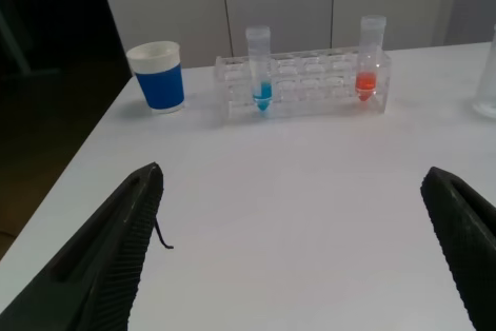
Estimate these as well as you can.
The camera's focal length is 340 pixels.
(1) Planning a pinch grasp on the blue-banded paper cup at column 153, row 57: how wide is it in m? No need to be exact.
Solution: It's about 0.06 meters across.
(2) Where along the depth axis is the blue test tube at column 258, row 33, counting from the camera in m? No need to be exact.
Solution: Approximately 0.44 meters.
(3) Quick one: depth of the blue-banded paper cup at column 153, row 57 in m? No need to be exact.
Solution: The camera is 0.47 meters from the blue-banded paper cup at column 153, row 57.
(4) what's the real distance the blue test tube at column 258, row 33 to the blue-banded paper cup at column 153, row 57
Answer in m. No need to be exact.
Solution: My estimate is 0.15 meters.
